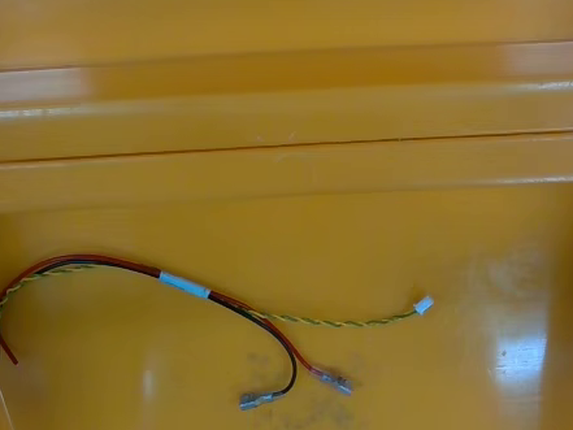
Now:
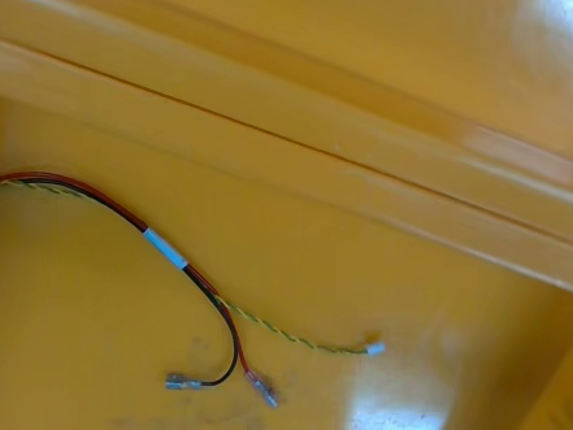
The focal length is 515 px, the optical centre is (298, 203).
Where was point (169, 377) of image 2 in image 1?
[242, 398]
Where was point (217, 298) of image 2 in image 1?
[251, 312]
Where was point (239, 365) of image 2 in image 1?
[301, 366]
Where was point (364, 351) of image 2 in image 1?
[414, 311]
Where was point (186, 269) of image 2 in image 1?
[211, 297]
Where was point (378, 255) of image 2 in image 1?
[387, 214]
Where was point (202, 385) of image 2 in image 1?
[273, 395]
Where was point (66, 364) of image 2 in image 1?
[149, 417]
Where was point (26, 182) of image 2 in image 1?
[40, 273]
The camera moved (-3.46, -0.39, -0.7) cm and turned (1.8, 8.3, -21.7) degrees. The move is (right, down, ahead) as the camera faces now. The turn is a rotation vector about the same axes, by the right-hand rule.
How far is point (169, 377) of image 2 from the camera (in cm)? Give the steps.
In image 1: (242, 398)
Lens distortion: small
Without the rotation = (242, 398) rotated by (-1.8, -8.3, 21.7) degrees = (90, 373)
Parallax in x = 90 - 169 = -79 px
Pixels from centre = 90 - 298 = -208 px
Depth = (focal length * move right - pixels from centre * move ahead) / parallax = (515 * (-3.46) - (-208) * (-0.7)) / (-79) = (-1781.9 - 145.6) / (-79) = -1927.5 / (-79) = 24.4 cm
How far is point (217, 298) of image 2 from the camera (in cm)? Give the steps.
In image 1: (251, 312)
Lens distortion: small
Without the rotation = (251, 312) rotated by (-1.8, -8.3, 21.7) degrees = (134, 292)
Parallax in x = 134 - 217 = -83 px
Pixels from centre = 134 - 298 = -164 px
Depth = (focal length * move right - pixels from centre * move ahead) / parallax = (515 * (-3.46) - (-164) * (-0.7)) / (-83) = (-1781.9 - 114.8) / (-83) = -1896.7 / (-83) = 22.9 cm
